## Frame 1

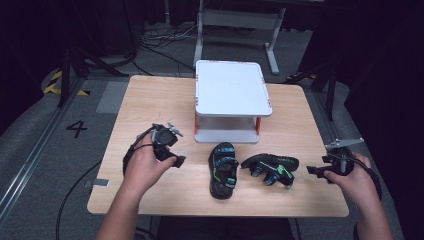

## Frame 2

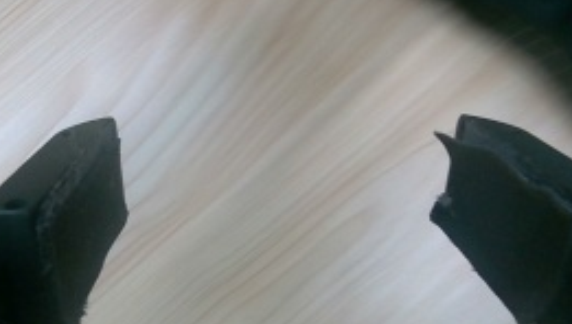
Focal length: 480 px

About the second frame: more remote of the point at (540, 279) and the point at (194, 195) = point at (194, 195)
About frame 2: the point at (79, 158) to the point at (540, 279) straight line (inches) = 3.3
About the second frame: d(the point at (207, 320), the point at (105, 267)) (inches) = 1.8
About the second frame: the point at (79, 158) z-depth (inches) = 3.4
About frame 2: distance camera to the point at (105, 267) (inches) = 7.4
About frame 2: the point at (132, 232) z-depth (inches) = 7.5
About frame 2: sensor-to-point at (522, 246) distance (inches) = 3.4
